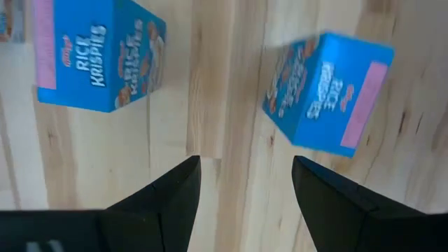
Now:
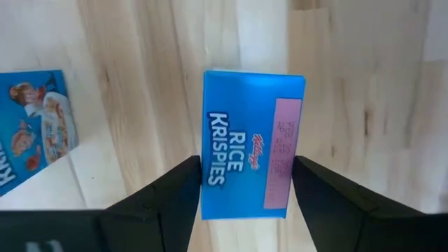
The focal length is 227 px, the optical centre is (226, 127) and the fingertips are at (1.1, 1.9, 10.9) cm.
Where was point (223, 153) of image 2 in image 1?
[324, 95]
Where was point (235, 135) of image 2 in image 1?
[336, 83]
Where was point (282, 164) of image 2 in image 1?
[362, 112]
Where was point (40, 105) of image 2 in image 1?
[155, 43]
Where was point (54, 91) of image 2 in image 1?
[161, 37]
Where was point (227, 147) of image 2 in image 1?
[327, 91]
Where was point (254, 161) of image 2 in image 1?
[343, 105]
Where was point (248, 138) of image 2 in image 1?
[344, 87]
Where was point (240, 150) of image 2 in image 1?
[336, 95]
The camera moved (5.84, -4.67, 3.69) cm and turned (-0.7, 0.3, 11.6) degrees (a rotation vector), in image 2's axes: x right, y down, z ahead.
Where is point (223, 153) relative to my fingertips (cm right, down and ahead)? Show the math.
In image 1: (324, 95)
Lens distortion: small
With the camera's turn undone = (324, 95) rotated by (0.7, -0.3, -11.6) degrees = (314, 73)
Parallax in x = 314 − 223 = 91 px
Pixels from centre = 314 − 226 = 88 px
Depth = (focal length × move right − pixels from centre × move ahead) ÷ parallax = (227 × 5.84 − 88 × 3.69) ÷ 91 = (1325.68 − 324.72) ÷ 91 = 1000.96 ÷ 91 = 11.0 cm
Right of the camera = (x − centre x) × depth ÷ focal length = (223 − 226) × 11.0 ÷ 227 = -0.1 cm
Down from the camera = (y − centre y) × depth ÷ focal length = (153 − 127) × 11.0 ÷ 227 = 1.3 cm
Offset = (right, down, depth) − fingertips = (-0.1, 1.3, 11.0) − (1.1, 1.9, 10.9) = (-1.2, -0.6, 0.1) cm
Is that point where the fingertips would close? yes
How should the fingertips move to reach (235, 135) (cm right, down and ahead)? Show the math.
In image 1: (336, 83)
Lens distortion: small
With the camera's turn undone = (336, 83) rotated by (0.7, -0.3, -11.6) degrees = (324, 59)
Parallax in x = 324 − 235 = 89 px
Pixels from centre = 324 − 226 = 98 px
Depth = (focal length × move right − pixels from centre × move ahead) ÷ parallax = (227 × 5.84 − 98 × 3.69) ÷ 89 = (1325.68 − 361.62) ÷ 89 = 964.06 ÷ 89 = 10.8 cm
Right of the camera = (x − centre x) × depth ÷ focal length = (235 − 226) × 10.8 ÷ 227 = 0.4 cm
Down from the camera = (y − centre y) × depth ÷ focal length = (135 − 127) × 10.8 ÷ 227 = 0.4 cm
Offset = (right, down, depth) − fingertips = (0.4, 0.4, 10.8) − (1.1, 1.9, 10.9) = (-0.7, -1.5, -0.1) cm
Is that point where the fingertips would close? maybe
